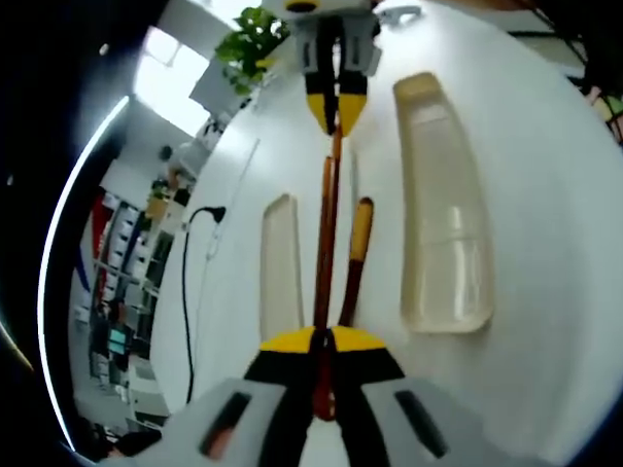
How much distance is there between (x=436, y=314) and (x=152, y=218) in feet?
9.70

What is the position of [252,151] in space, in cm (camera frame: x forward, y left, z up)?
(46.8, 14.0, 19.1)

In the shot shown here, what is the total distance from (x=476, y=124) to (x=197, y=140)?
8.994 feet

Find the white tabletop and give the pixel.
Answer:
(546, 174)

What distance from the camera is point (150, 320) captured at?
2748 mm

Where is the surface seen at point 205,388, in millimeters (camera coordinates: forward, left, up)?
(236, 167, -236)

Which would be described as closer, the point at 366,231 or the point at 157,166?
the point at 366,231

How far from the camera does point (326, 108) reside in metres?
0.18

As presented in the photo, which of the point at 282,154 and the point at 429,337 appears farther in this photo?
the point at 282,154

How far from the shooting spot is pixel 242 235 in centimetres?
31.4

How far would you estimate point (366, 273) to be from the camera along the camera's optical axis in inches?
5.97

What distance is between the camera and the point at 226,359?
0.23 m

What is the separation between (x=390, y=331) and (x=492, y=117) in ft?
0.63

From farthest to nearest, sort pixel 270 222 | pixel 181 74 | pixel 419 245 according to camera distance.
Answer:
pixel 181 74 → pixel 270 222 → pixel 419 245

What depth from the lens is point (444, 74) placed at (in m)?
0.17

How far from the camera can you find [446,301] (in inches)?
4.07

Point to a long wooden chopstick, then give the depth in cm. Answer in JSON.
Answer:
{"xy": [325, 230], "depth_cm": 18.6}

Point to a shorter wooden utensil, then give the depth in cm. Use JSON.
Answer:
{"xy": [357, 258], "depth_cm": 15.5}

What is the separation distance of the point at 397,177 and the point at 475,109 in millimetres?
107

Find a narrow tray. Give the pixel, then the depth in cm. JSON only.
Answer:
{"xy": [281, 262], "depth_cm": 22.2}

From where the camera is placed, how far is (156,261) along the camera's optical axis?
331.7 cm

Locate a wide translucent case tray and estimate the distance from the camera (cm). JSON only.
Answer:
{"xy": [442, 205], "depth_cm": 12.8}
